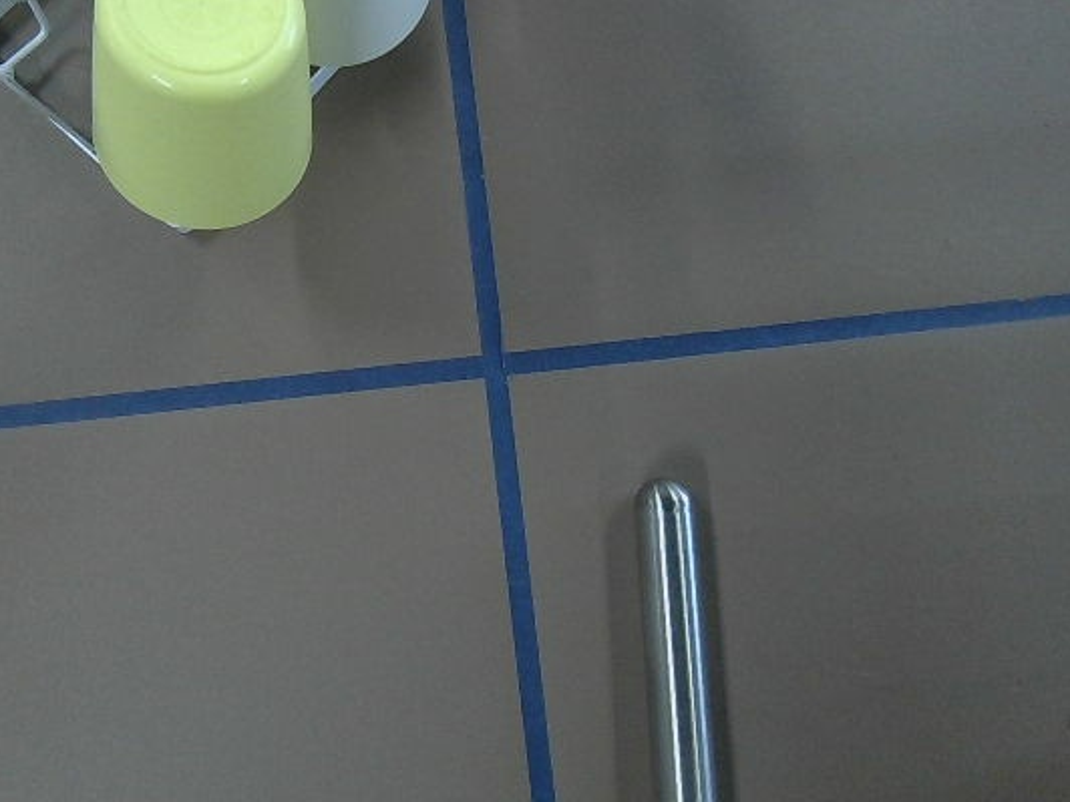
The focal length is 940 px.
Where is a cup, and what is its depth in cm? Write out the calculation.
Position in the image: (204, 133)
Endpoints: (93, 74), (306, 74)
Size in the image = 306 - 93 = 213 px
Real size ≈ 6.0 cm
Distance = focal length * real size / size in the image = 940 * 6.0 / 213 = 26.5 cm
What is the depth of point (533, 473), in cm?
40.1
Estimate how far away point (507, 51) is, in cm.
41.8
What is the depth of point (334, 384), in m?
0.40
